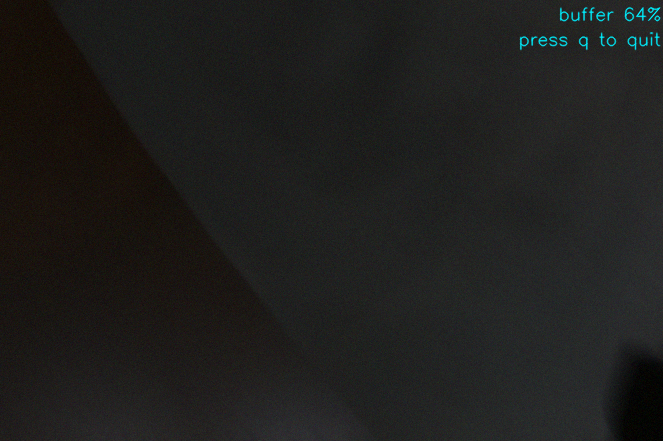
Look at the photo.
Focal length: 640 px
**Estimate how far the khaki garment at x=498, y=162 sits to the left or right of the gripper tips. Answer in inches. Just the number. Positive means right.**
3.3

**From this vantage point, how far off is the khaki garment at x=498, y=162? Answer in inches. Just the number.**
10.6

